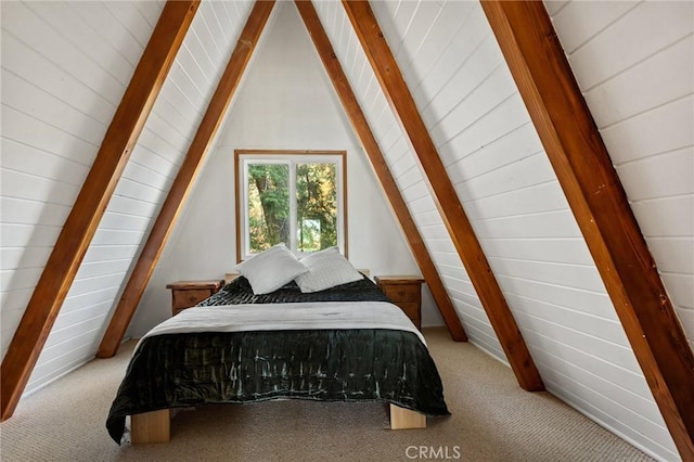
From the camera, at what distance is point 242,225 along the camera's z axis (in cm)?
354

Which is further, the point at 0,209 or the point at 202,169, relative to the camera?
the point at 202,169

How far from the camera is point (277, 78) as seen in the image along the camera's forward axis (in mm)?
3506

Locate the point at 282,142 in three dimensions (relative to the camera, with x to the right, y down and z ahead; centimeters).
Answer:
(-70, -96, 355)

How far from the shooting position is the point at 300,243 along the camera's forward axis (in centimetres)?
364

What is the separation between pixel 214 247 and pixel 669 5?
3.57m

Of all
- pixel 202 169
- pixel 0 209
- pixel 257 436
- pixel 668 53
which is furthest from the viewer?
pixel 202 169

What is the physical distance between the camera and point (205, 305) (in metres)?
2.25

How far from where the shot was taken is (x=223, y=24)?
2.30 meters

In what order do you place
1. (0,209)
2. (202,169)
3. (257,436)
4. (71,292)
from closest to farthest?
(0,209)
(257,436)
(71,292)
(202,169)

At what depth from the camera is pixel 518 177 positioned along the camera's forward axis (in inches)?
54.6

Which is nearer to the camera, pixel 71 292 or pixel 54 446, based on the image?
pixel 54 446

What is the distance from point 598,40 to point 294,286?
8.03ft

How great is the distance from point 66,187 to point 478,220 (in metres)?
2.20

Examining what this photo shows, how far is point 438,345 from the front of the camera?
3.10 meters

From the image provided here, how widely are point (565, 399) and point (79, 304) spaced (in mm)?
3287

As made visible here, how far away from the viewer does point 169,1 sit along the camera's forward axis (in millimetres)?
1661

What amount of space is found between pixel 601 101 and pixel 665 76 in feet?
0.52

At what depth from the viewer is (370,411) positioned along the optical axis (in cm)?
191

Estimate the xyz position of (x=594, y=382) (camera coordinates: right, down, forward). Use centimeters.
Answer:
(124, 76, 164)

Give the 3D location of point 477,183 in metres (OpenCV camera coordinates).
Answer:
(0.69, -0.25, 1.72)

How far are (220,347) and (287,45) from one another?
3157mm
